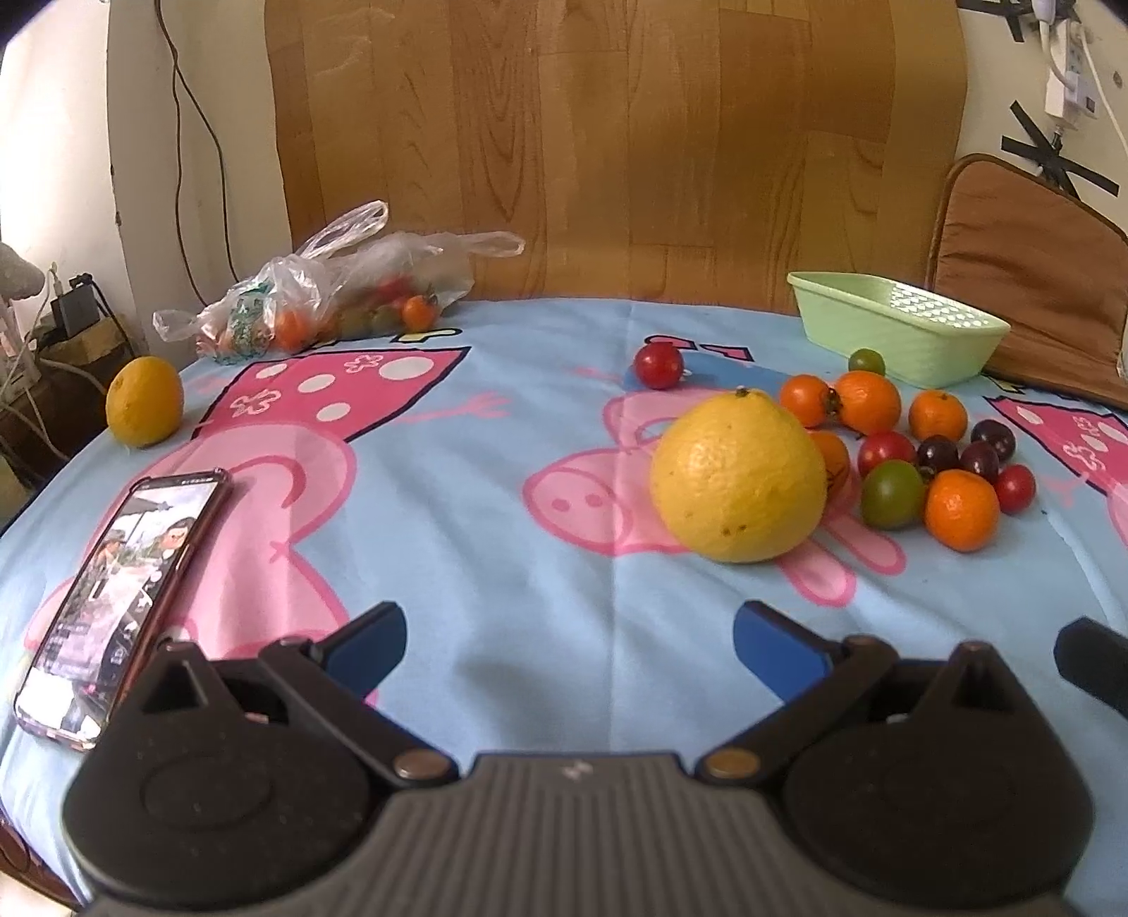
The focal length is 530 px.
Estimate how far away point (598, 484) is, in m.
0.232
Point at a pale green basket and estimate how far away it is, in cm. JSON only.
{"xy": [934, 342], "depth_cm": 29.4}
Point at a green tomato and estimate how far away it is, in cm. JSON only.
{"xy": [890, 488], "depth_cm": 19.2}
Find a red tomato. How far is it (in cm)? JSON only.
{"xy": [660, 367], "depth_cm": 30.1}
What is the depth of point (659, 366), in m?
0.301
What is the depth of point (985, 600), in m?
0.164
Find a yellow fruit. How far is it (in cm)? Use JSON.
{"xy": [738, 475], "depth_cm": 16.4}
